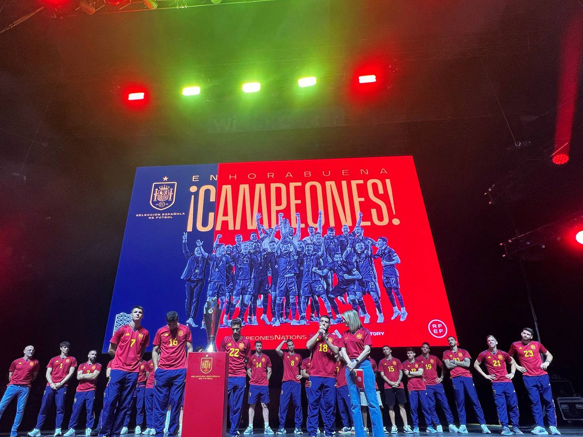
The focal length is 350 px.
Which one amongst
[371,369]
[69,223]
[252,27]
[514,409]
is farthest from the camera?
[69,223]

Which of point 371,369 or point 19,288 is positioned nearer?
point 371,369

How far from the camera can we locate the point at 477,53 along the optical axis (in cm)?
786

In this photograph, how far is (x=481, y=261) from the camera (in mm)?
9013

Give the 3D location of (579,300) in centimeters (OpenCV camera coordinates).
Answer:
(677, 192, 852)

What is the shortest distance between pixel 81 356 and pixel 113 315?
2.23 meters

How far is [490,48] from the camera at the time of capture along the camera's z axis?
25.5 feet

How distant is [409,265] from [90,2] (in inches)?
316

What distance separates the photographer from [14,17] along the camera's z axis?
669cm

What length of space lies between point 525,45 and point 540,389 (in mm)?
6767

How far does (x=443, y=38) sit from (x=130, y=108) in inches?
301

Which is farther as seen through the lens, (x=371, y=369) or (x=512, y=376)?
(x=512, y=376)

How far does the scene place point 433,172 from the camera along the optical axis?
973cm

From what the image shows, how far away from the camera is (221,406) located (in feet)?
12.2

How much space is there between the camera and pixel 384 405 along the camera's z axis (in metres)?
7.99

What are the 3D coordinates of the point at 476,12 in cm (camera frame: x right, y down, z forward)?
(373, -417, 724)

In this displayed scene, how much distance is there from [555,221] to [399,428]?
5.89 meters

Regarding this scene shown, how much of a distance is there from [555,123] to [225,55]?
7.67 metres

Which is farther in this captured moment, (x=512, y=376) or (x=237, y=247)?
(x=237, y=247)

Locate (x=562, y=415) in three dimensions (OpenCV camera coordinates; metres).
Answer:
(6.02, 4.39, 8.05)

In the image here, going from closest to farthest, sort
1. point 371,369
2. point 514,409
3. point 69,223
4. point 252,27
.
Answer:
point 371,369, point 514,409, point 252,27, point 69,223

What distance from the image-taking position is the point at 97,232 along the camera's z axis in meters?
9.43

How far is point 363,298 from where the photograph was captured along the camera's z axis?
7.41 metres
